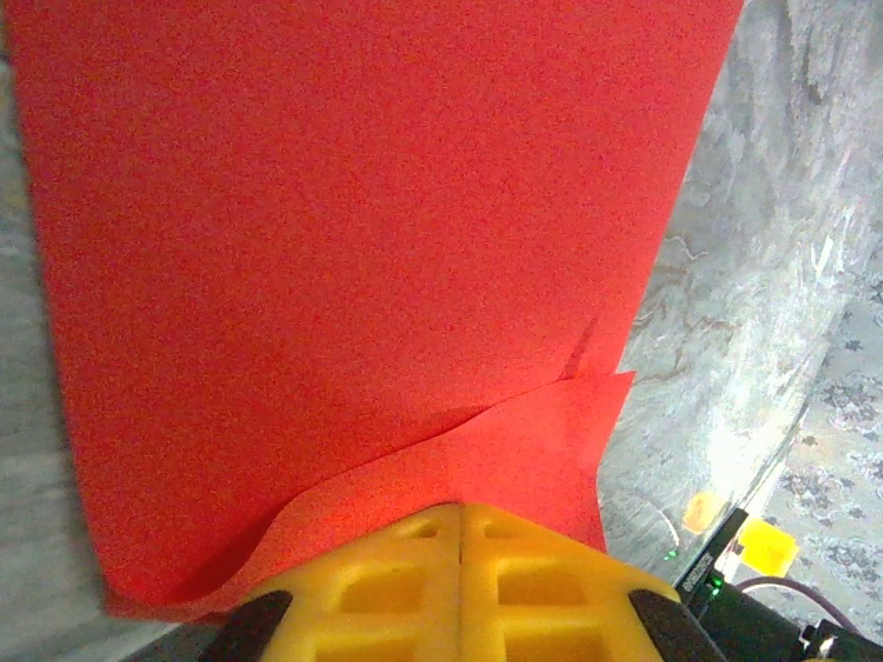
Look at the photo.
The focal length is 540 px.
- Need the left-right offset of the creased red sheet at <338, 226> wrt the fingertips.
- Maybe 1.2 cm to the left.
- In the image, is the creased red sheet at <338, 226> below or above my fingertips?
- In the image, the creased red sheet at <338, 226> is above the fingertips.
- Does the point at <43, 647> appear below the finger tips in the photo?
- Yes.
